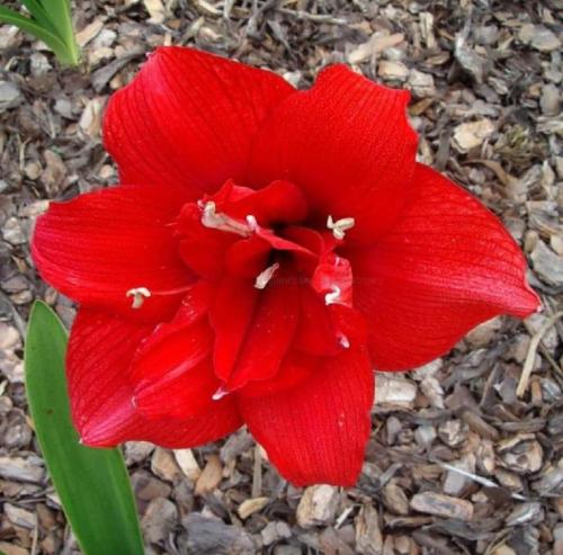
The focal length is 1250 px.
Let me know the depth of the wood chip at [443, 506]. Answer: ~571 millimetres
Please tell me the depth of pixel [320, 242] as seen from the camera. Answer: ~406 millimetres
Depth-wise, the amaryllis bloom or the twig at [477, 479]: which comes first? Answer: the amaryllis bloom
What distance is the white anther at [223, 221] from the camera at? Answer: ~391 millimetres
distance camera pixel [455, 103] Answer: ~647 millimetres
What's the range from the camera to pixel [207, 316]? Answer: ~415 millimetres
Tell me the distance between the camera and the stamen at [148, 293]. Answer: ~404 millimetres
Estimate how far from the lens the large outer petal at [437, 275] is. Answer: ~412 millimetres
